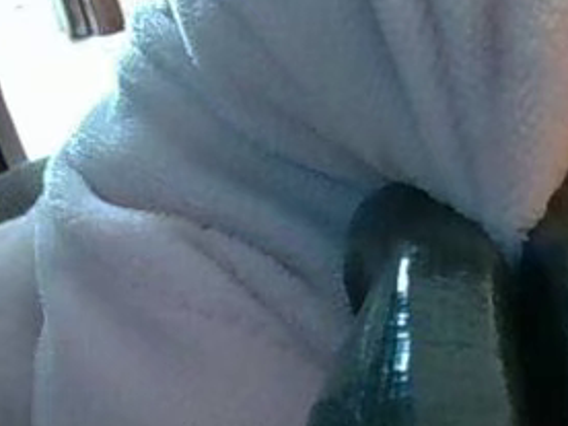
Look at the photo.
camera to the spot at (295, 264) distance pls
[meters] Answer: 0.108
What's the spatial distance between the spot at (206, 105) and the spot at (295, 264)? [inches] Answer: 1.0
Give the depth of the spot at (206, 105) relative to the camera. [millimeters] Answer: 116
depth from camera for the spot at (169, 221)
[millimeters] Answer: 115
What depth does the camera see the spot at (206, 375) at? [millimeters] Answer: 103
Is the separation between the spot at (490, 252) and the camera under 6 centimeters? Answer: No.
